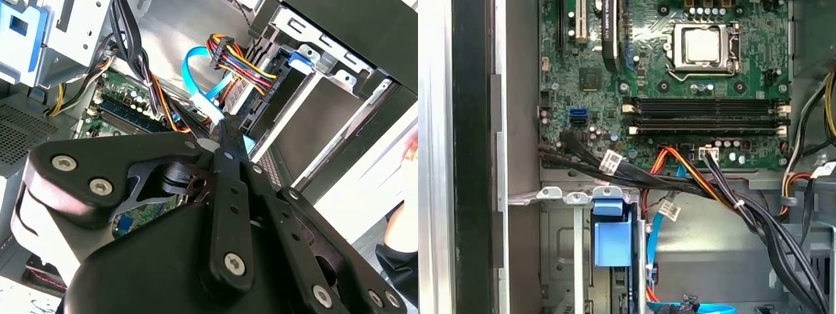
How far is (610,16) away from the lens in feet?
0.958

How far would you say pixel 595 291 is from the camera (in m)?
0.218

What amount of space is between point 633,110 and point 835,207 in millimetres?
191

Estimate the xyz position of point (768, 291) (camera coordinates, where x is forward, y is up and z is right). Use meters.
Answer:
(0.364, -0.142, 0.149)

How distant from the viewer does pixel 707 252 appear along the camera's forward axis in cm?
36.8

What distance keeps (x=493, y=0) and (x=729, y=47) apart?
0.227 meters

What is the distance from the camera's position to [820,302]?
0.238 metres

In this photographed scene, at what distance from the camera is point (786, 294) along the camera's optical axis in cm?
36.2

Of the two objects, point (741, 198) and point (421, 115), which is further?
point (421, 115)

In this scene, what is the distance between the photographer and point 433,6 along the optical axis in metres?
0.387

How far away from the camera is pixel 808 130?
0.359 meters

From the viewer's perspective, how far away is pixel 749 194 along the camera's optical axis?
0.362 metres

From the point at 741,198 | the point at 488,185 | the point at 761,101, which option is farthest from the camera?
the point at 761,101

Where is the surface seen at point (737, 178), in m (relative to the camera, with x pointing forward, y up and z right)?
(0.362, -0.022, 0.113)

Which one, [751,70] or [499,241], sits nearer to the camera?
[499,241]

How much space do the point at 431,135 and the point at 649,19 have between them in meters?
0.248

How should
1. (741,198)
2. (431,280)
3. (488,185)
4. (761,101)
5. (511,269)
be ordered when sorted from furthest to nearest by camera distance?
(431,280) → (761,101) → (741,198) → (511,269) → (488,185)

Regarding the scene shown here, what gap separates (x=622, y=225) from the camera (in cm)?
21.5

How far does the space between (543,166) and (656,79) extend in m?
0.138

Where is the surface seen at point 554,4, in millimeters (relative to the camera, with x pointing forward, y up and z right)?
(364, 147, -70)

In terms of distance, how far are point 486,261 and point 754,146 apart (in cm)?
26.2

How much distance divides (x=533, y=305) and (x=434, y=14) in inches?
11.92

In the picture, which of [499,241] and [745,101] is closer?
[499,241]
